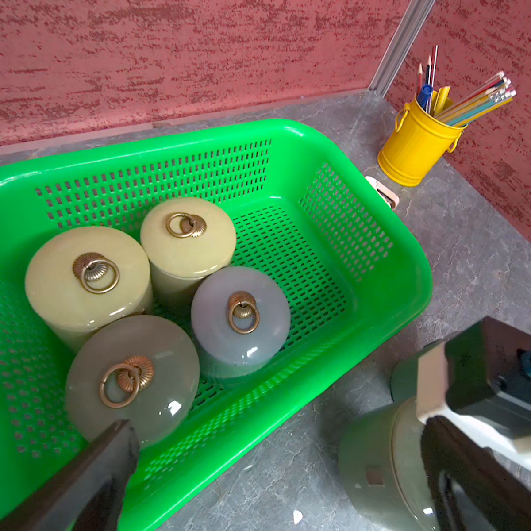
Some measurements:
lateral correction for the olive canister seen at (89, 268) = 14 centimeters to the left
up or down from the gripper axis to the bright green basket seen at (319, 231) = down
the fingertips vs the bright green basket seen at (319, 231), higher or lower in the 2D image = lower
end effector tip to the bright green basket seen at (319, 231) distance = 33 centimeters
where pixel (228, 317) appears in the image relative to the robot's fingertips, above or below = above
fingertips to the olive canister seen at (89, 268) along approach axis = 13 centimeters
